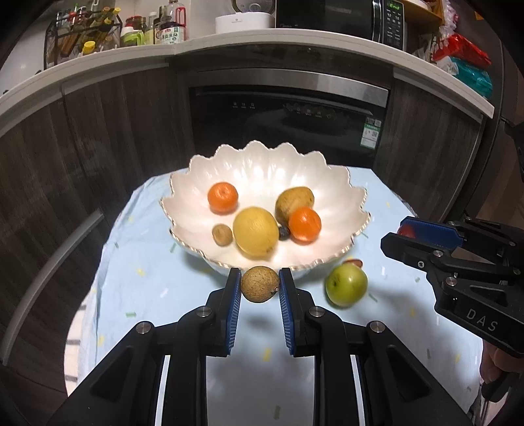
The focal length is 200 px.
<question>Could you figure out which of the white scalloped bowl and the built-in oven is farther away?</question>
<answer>built-in oven</answer>
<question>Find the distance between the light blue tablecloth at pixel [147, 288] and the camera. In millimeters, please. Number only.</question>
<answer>213</answer>
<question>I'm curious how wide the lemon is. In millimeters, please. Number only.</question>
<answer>53</answer>
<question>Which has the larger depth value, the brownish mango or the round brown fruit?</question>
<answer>brownish mango</answer>
